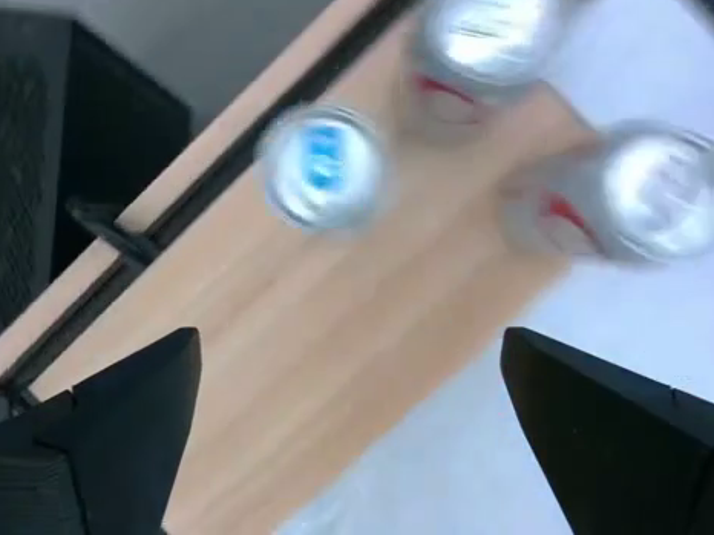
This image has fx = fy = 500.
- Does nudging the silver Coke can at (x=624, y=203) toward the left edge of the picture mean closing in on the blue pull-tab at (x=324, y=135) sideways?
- Yes
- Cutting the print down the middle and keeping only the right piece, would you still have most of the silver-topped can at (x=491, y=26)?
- Yes
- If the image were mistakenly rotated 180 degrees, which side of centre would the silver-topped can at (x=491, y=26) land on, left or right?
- Left
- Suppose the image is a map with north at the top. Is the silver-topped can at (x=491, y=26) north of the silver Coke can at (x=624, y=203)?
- Yes
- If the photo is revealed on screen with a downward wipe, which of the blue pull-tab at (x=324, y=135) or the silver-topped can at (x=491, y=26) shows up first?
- The silver-topped can
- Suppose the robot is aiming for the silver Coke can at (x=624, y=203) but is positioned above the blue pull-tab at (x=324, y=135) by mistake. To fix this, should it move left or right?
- Right
